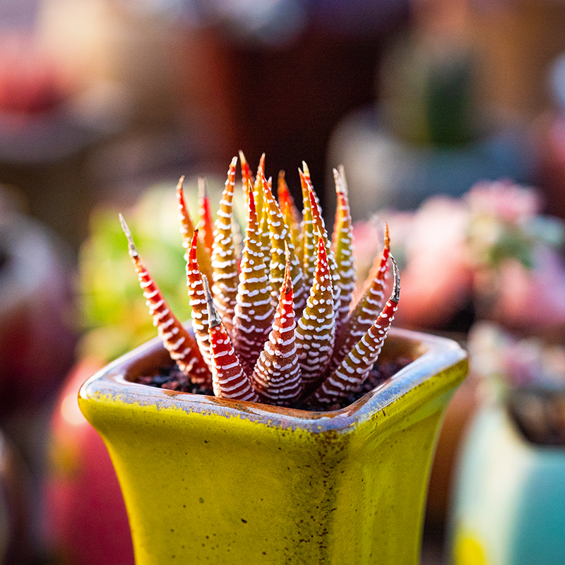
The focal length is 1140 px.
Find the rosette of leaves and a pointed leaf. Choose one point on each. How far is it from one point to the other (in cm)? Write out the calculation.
Rosette of leaves: pixel (273, 296), depth ≈ 24.8 cm
Pointed leaf: pixel (253, 295), depth ≈ 23.9 cm
Difference in the image plane ≈ 0.4 cm
Depth difference = 24.8 - 23.9 = 0.9 cm
Distance = √(difference in the image plane² + depth difference²) = √(0.4² + 0.9²) = 1.0 cm
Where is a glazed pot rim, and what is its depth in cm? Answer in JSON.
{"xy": [279, 416], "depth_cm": 22.5}
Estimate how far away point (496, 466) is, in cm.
31.4
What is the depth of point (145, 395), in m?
0.235
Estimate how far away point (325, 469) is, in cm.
22.4
